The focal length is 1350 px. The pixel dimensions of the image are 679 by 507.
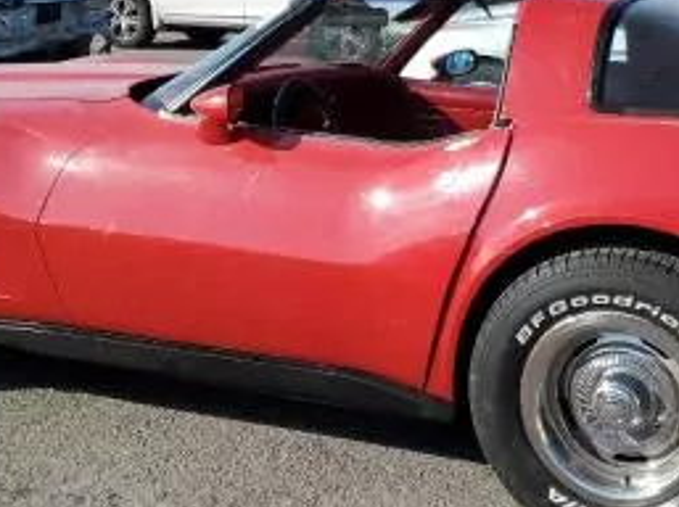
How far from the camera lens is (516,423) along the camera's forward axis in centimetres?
312

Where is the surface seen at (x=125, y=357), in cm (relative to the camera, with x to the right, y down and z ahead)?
(-57, 28, 366)

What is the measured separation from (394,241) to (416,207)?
96 millimetres

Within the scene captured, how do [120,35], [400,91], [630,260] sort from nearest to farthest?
[630,260] < [400,91] < [120,35]

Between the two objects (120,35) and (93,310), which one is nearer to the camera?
(93,310)

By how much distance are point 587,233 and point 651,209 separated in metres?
0.18

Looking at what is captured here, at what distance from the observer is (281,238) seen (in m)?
3.33

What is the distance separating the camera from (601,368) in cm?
304

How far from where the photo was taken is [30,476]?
3.53 metres

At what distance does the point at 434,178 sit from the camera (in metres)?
3.22

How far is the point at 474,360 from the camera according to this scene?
3145mm

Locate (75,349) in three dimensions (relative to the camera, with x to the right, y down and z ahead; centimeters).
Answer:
(-71, 26, 372)

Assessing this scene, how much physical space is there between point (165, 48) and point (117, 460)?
11623 millimetres

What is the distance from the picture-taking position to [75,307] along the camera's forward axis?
143 inches

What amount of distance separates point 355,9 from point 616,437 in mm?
1529

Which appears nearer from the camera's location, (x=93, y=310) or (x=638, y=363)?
(x=638, y=363)

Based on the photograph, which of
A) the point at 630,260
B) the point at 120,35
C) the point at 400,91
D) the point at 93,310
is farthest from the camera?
the point at 120,35

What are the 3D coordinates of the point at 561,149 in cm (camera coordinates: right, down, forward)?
(51, -24, 309)

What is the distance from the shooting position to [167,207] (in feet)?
11.4

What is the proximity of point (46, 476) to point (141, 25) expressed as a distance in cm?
1143

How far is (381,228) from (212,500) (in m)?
0.80

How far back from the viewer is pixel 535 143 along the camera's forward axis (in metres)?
3.12

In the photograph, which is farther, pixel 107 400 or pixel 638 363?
pixel 107 400
